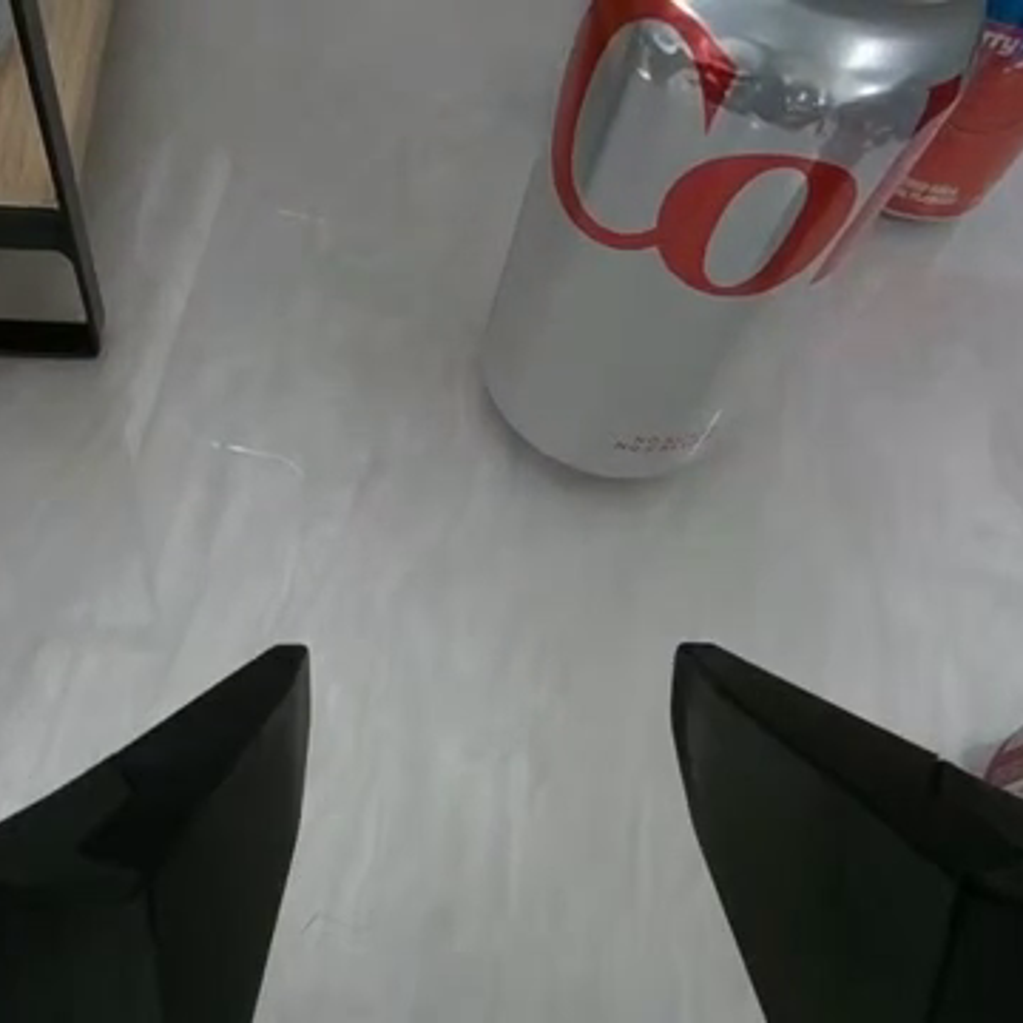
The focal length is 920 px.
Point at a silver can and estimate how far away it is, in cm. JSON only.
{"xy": [748, 109], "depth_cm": 13.7}
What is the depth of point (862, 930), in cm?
6.8
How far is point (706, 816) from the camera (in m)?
0.094
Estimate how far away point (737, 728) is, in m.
0.087
